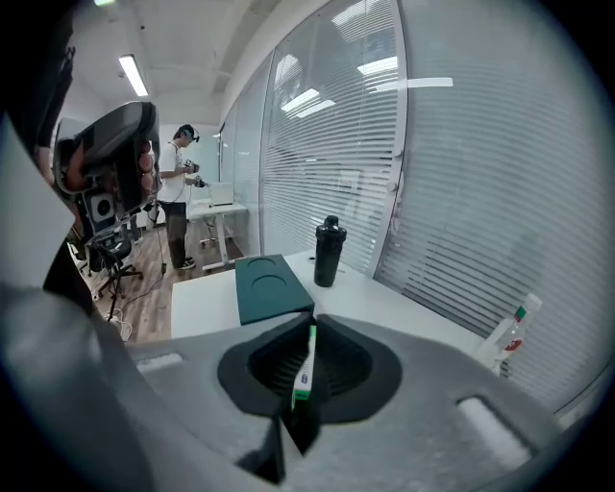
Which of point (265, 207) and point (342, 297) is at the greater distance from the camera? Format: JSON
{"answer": "point (265, 207)"}

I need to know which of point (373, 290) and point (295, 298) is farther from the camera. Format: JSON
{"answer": "point (373, 290)"}

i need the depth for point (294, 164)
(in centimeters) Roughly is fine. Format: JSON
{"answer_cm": 79}

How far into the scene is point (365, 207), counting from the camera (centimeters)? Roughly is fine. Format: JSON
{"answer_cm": 51}

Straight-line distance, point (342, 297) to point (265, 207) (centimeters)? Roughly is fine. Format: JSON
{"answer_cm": 102}

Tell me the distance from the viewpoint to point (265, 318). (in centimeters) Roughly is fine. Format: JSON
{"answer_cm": 24}

